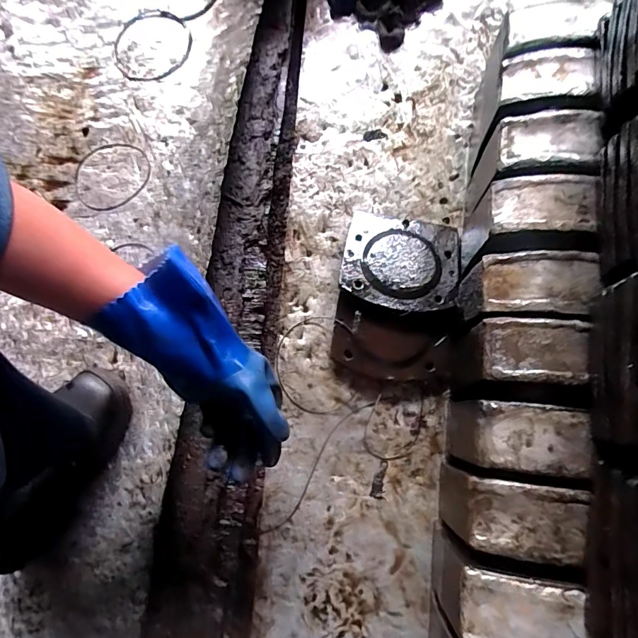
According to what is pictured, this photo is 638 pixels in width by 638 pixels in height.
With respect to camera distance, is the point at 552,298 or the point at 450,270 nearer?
the point at 552,298

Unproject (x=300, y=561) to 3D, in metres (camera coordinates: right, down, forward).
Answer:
(-0.022, 0.295, 0.523)

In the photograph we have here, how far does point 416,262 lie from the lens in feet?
1.918

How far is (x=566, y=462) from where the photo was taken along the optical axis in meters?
0.378

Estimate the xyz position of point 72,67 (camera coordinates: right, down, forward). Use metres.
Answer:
(-0.482, -0.492, 0.844)

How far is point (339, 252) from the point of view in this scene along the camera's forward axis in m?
0.617

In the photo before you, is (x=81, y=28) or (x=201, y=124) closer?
(x=201, y=124)

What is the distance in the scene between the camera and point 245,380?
38.8 centimetres

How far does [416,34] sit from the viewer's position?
0.755 metres

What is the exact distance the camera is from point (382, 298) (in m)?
0.565

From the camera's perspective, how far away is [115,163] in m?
0.727

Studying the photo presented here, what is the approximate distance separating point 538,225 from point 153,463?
51.4cm

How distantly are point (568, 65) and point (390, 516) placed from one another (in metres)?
0.566

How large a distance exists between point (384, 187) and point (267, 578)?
55.5 cm

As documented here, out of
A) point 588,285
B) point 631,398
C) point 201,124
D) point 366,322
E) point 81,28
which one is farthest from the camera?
point 81,28

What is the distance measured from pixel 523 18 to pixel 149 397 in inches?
25.88

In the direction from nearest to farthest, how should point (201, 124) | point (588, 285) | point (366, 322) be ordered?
point (588, 285) → point (366, 322) → point (201, 124)

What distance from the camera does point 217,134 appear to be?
0.664 m

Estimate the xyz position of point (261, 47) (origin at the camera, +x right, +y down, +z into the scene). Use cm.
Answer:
(-10.0, -46.8, 74.5)

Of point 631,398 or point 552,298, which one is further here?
point 552,298

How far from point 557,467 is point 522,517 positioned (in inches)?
2.08

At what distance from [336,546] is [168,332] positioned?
347 millimetres

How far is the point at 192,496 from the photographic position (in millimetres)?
533
